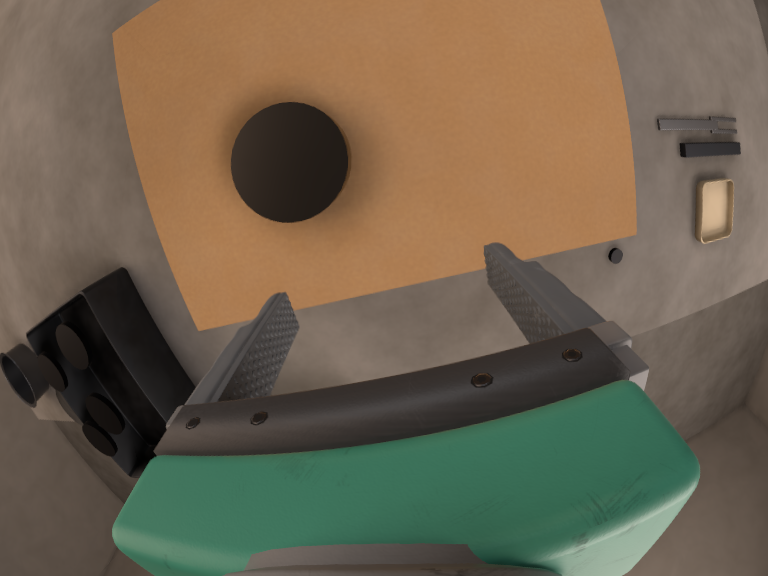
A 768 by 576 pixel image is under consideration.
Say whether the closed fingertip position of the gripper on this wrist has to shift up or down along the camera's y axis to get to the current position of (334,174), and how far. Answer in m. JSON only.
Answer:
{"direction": "up", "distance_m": 0.093}

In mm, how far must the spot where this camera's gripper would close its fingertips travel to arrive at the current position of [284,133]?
166

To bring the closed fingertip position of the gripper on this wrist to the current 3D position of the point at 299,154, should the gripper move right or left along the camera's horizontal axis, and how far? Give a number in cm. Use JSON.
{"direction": "left", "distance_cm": 7.1}

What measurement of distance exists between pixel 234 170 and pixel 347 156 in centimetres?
10.0

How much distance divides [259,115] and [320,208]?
0.097 meters

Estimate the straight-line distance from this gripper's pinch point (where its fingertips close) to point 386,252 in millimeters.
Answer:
139

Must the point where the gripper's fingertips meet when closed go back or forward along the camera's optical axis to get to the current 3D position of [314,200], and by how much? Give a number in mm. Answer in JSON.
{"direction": "forward", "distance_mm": 89}

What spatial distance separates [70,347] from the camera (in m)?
0.449

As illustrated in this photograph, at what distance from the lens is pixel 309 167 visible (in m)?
0.264

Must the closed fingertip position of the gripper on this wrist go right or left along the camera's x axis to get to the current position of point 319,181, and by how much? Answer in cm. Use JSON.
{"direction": "left", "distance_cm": 5.5}

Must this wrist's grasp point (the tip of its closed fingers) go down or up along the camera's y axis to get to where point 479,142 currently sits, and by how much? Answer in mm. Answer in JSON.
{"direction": "up", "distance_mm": 131}

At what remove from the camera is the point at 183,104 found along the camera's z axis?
261mm

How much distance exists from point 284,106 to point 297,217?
96 mm

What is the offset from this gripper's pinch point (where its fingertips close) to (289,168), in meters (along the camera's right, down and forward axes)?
(-0.080, -0.099, 0.078)

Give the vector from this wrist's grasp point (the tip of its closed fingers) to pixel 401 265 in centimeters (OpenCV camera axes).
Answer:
(1.5, -2.2, 14.0)

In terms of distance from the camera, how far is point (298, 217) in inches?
11.02

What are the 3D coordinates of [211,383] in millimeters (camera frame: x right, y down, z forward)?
(-63, 35, 109)

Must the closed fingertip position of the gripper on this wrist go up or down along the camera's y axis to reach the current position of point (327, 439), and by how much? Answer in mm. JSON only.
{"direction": "down", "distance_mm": 29}

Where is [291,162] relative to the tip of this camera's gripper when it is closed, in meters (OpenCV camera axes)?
(-0.078, -0.104, 0.076)

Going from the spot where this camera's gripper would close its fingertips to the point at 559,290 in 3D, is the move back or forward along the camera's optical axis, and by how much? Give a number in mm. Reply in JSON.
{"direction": "back", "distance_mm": 75}
